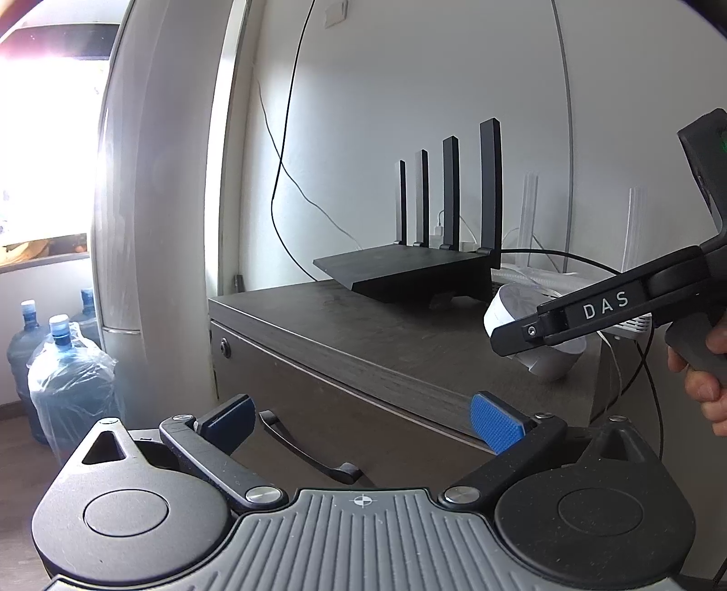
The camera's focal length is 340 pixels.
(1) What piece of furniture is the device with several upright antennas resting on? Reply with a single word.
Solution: Cabinet
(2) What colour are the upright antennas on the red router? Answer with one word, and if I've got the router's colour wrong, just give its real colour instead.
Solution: Black
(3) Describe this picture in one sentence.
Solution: A gripper is in front of a dark cabinet with a router and a white round object on top, while a hand holds a similar device at the right and large water bottles stand on the floor at the left.
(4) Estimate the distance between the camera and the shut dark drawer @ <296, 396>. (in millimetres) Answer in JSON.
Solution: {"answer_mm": 282}
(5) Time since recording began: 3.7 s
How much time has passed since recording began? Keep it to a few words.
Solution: 3.7 seconds
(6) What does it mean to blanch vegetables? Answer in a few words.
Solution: Boil briefly, then cool in ice water
